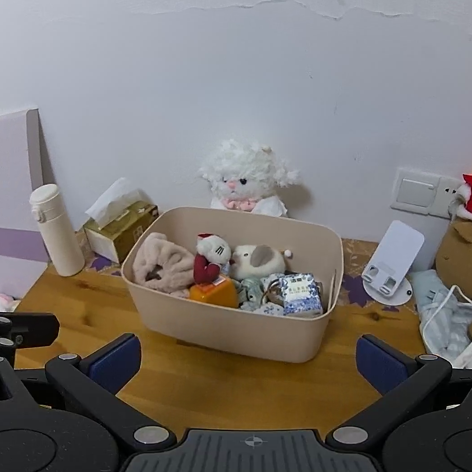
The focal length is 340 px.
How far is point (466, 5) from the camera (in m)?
0.353
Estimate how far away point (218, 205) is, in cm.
58.4
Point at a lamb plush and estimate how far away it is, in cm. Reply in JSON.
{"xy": [244, 175], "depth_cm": 53.2}
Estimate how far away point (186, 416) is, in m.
0.391
